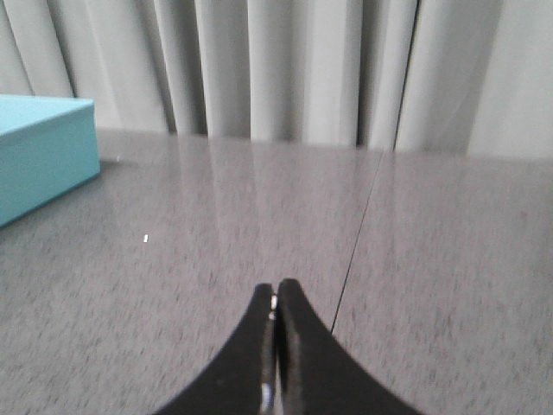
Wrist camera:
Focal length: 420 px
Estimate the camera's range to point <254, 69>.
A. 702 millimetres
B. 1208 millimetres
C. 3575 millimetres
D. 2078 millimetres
A
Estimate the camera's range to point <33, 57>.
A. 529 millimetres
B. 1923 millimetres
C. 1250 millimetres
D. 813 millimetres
D
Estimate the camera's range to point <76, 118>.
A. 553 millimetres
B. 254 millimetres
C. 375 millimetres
A
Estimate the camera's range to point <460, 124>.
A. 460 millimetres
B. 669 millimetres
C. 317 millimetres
B
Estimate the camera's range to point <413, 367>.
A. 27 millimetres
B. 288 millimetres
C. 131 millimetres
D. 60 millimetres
B
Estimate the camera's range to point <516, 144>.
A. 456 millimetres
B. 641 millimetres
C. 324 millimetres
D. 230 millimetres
B
